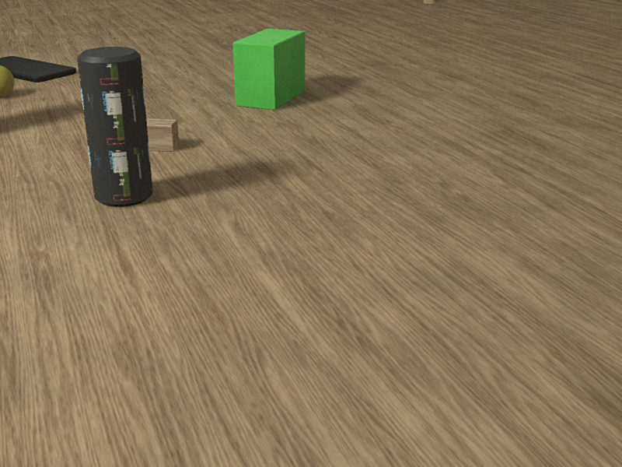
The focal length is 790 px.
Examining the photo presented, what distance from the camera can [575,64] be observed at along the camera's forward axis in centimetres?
123.6

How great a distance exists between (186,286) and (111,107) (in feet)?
0.63

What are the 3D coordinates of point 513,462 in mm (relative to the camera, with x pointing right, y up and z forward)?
(103, -116, 401)

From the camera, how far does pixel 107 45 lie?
1379mm

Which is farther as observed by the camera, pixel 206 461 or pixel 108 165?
pixel 108 165

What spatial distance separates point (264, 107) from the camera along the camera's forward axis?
3.287 feet

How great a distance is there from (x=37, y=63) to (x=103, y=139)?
2.000ft

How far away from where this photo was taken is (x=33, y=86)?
3.647ft

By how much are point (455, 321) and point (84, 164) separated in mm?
455

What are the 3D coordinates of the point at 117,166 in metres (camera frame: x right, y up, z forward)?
(-0.169, 0.058, 0.690)

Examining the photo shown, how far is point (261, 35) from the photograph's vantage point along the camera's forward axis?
1024 millimetres

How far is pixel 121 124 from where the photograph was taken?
67.6 cm

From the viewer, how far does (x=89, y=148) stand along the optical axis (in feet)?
2.28

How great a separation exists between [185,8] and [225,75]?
0.66 m

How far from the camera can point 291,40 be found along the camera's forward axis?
1016mm

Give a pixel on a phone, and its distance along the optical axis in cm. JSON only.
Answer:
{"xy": [35, 69], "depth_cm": 117.2}

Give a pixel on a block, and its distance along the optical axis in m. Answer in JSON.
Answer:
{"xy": [269, 68], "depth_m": 0.979}

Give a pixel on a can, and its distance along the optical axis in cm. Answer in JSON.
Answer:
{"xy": [116, 124], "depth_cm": 67.5}

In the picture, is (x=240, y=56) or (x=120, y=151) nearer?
(x=120, y=151)
